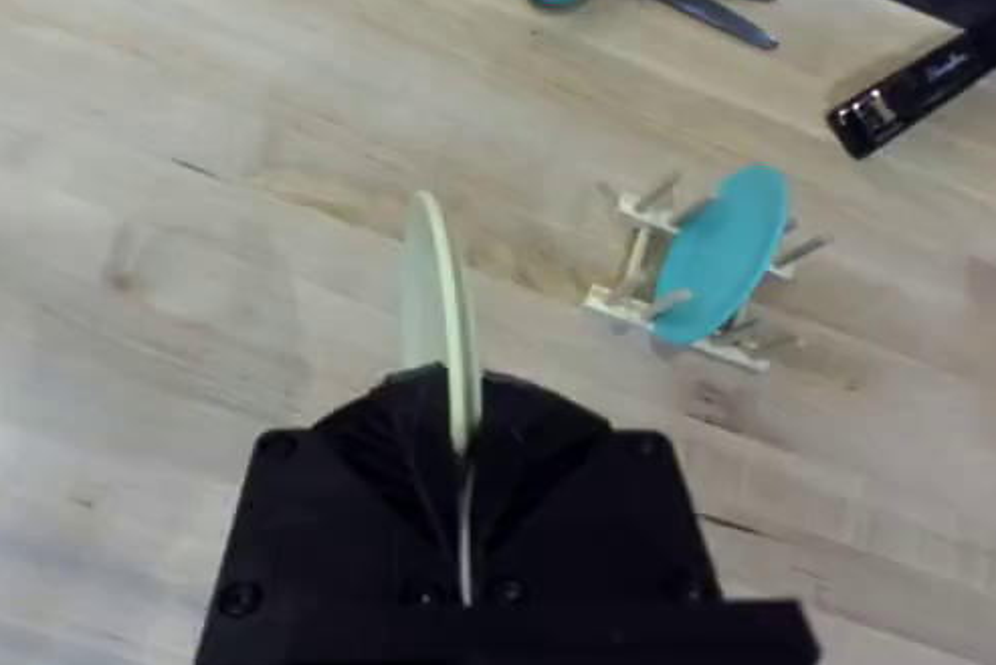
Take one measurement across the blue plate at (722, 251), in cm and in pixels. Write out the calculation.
Physical size: about 11.2 cm
Edges: (667, 340), (774, 169)
Apparent size = sqrt((774 - 667)^2 + (340 - 169)^2) = 202 px
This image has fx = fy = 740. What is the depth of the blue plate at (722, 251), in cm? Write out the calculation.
Depth = focal length * physical size / apparent size = 740 * 11.2 / 202 = 41.0 cm
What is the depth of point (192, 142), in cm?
47.1
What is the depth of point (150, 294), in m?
0.450
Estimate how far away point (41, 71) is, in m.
0.466
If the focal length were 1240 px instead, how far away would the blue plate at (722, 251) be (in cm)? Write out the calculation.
Depth = focal length * physical size / apparent size = 1240 * 11.2 / 202 = 68.8 cm
